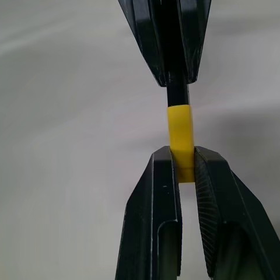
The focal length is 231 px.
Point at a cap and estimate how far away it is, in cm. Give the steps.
Location: (179, 129)
Edge pixels: (179, 105), (184, 182)
Size in the image = √((184 − 179)² + (182 − 105)²) = 77 px
Actual size ≈ 3.1 cm
Distance from the camera = focal length × actual size ÷ size in the image = 231 × 3.1 ÷ 77 = 9.3 cm
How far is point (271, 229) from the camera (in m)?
0.060
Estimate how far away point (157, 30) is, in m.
0.095
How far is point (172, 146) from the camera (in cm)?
9.3
